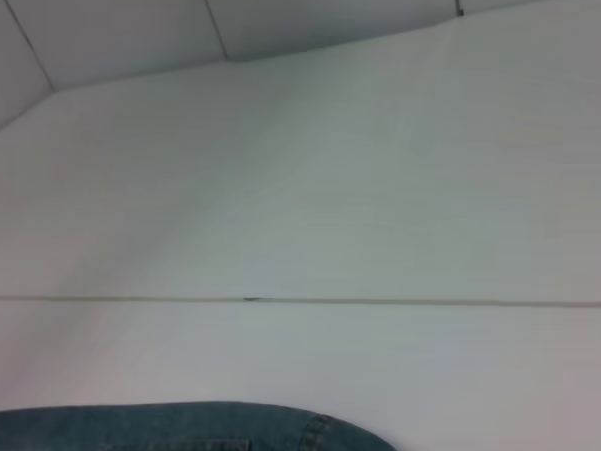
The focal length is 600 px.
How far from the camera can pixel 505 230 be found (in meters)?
0.460

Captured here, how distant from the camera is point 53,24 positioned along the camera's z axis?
1.102m

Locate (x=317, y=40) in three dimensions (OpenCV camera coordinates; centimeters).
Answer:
(2.7, -29.2, 96.0)

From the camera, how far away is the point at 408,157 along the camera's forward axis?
0.596 metres

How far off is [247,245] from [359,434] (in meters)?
0.252

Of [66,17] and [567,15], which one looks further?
[66,17]

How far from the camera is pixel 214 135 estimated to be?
2.598 feet

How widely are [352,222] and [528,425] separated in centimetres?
24.7

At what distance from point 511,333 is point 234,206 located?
1.065 feet

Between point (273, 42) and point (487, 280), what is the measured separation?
0.680 m

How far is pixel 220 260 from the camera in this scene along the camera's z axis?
54.1 centimetres

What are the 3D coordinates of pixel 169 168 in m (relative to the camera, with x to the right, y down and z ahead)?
(-0.159, -0.069, 0.744)

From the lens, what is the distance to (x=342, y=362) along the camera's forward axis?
396 mm

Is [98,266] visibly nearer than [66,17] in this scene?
Yes

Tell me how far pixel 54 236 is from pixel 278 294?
329 mm

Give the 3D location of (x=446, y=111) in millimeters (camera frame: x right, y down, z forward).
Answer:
(158, -123, 656)

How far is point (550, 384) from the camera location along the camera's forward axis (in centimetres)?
33.8

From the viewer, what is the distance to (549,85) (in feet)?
2.079

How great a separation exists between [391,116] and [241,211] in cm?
21.2

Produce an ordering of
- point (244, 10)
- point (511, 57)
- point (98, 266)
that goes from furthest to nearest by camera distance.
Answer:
point (244, 10) → point (511, 57) → point (98, 266)

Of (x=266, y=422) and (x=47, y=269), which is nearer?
(x=266, y=422)

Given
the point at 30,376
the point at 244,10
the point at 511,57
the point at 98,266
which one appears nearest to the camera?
the point at 30,376

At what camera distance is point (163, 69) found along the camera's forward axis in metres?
1.090
